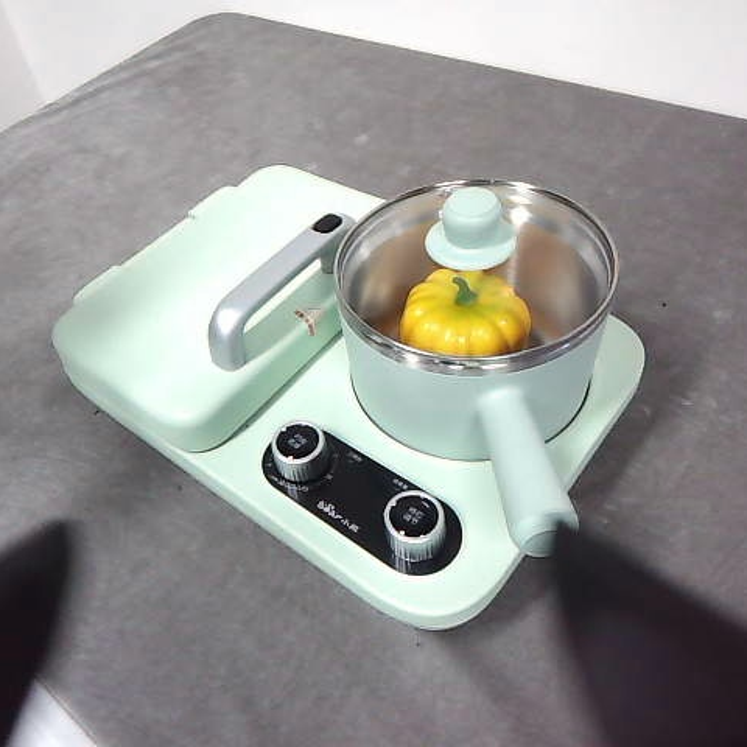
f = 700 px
1. How much further along its pointing direction must the tool tip go to reach the level of the pumpkin at (462, 312)?
about 31.3 cm
2. fingertips to the steamer at (453, 408), forward component along the gripper's axis only?
about 24.9 cm
3. How far must I translate sideways so my jaws align with the steamer at (453, 408)?
right by 8.0 cm
4. Is the pumpkin at (462, 312) within 5 cm of the gripper's line of approach?
no
